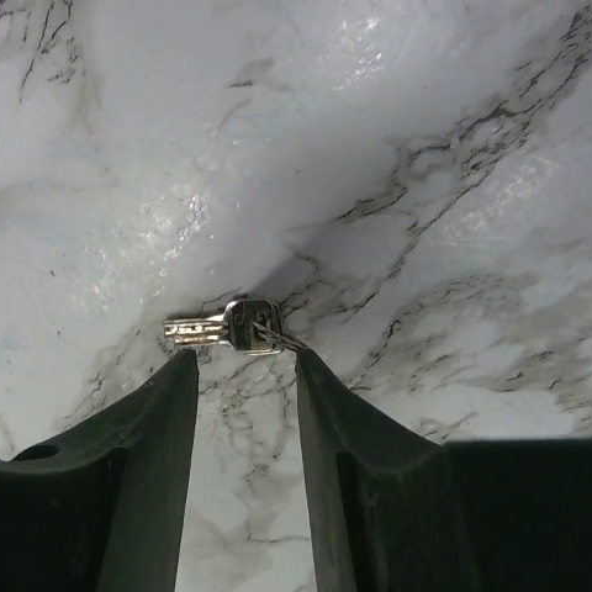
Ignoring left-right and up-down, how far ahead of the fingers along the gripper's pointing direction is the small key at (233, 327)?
about 18 millimetres

